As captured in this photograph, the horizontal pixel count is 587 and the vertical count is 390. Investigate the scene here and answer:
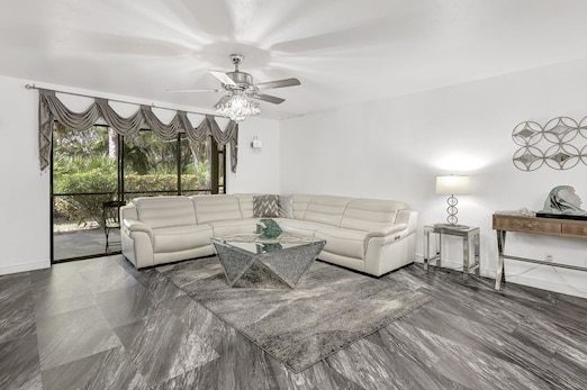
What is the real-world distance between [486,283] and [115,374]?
3891 mm

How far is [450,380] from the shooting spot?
204 centimetres

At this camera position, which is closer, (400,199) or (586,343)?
(586,343)

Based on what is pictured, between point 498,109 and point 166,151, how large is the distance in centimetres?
511

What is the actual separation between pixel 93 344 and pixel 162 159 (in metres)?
3.65

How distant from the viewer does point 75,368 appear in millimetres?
2085

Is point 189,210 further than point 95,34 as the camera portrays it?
Yes

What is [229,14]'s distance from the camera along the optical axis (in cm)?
228

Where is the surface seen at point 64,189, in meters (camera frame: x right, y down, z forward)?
(-3.45, -0.09, 4.59)

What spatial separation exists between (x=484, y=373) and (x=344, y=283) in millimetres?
1710

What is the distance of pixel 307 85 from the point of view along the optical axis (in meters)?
4.21

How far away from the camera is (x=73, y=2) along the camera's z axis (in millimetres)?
2123

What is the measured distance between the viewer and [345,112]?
555cm

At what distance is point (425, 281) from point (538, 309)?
1.08m

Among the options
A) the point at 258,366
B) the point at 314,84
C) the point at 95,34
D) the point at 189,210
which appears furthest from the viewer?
the point at 189,210

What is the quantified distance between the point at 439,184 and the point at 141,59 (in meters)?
3.79

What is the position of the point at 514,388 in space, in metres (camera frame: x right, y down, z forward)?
(1.35, 1.18, 1.98)

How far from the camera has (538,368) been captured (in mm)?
2180

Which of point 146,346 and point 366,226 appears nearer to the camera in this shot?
point 146,346

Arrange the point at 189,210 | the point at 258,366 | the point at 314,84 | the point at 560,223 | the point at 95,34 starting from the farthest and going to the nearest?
1. the point at 189,210
2. the point at 314,84
3. the point at 560,223
4. the point at 95,34
5. the point at 258,366

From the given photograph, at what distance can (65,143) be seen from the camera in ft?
15.3

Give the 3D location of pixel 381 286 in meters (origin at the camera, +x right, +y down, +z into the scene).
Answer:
(1.02, 1.04, 3.65)

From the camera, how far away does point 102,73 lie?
3.64 m
